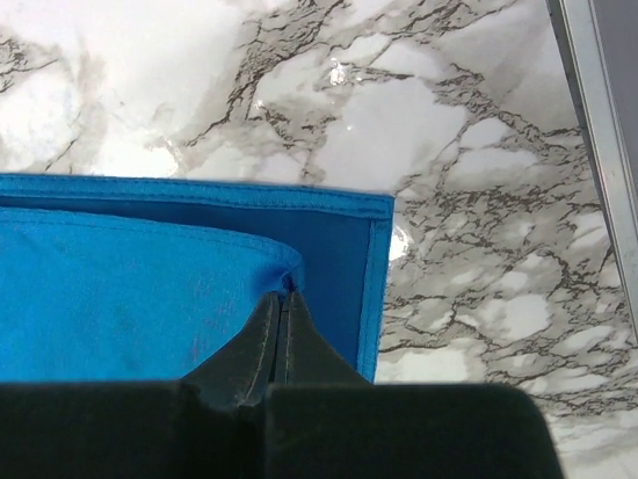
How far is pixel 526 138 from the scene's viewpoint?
6.87 inches

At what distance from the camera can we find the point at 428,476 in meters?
0.03

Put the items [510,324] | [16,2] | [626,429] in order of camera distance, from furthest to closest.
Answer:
[626,429], [510,324], [16,2]

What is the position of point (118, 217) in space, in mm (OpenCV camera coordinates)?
(-78, -9, 174)

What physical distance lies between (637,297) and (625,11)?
0.12m

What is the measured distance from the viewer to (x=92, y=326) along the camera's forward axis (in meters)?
0.19

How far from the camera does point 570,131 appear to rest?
175 mm

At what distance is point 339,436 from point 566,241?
18.7 cm

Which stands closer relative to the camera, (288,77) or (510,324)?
(288,77)

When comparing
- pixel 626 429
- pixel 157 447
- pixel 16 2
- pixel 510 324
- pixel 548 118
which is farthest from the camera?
pixel 626 429

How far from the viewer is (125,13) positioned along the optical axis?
152mm

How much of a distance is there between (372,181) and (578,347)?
12.2 cm

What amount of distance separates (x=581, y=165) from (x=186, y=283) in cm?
16.3

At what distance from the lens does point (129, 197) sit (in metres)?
0.17

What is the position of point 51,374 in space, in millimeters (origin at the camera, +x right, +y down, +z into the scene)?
(-116, 59, 192)

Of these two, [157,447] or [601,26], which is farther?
[601,26]

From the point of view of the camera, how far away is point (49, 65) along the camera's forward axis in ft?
0.51

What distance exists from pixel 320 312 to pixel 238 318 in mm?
34

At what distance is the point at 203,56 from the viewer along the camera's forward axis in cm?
15.8

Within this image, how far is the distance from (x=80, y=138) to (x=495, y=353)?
19.1 cm

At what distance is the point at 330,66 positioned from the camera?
0.16 metres

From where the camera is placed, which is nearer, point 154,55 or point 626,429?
point 154,55

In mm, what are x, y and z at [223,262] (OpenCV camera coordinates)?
(-38, 9, 182)
